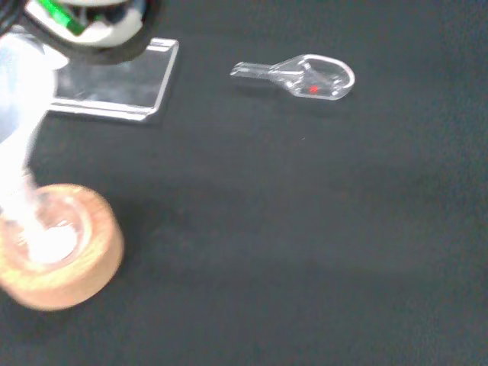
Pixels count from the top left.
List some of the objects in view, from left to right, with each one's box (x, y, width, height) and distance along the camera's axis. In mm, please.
round wooden holder: [0, 185, 124, 125]; 282 mm
clear plastic tray: [50, 38, 129, 85]; 411 mm
clear plastic scoop: [230, 54, 125, 47]; 425 mm

